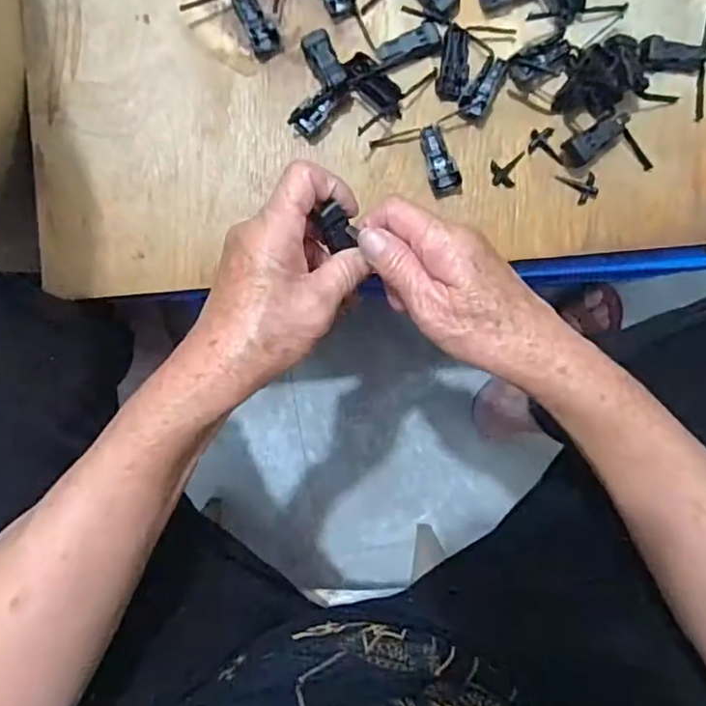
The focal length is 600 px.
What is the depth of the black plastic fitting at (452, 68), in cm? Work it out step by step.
Endpoints: (462, 27), (447, 102)
Physical span: about 5.5 cm
Apparent span = sqrt((462 - 447)^2 + (102 - 27)^2) = 76 px
Depth = focal length * physical span / apparent span = 600 * 5.5 / 76 = 43.4 cm
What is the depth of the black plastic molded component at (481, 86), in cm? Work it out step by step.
Endpoints: (499, 58), (467, 121)
Physical span: about 5.1 cm
Apparent span = sqrt((499 - 467)^2 + (121 - 58)^2) = 71 px
Depth = focal length * physical span / apparent span = 600 * 5.1 / 71 = 43.1 cm
